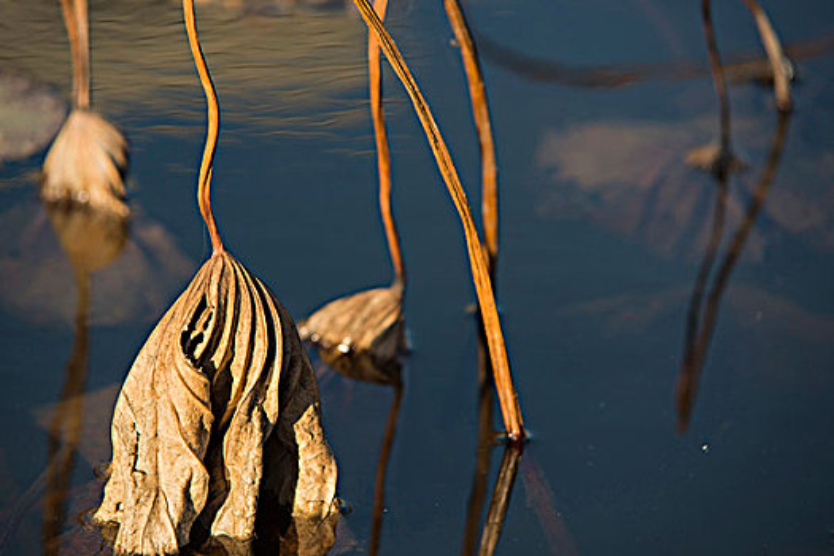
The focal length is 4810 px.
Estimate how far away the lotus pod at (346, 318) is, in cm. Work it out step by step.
Opposite edges: (298, 324), (403, 324)
Actual span ≈ 10.0 cm
Apparent span = 403 - 298 = 105 px
Distance from the camera = focal length × actual span / apparent span = 4810 × 10.0 / 105 = 458.1 cm
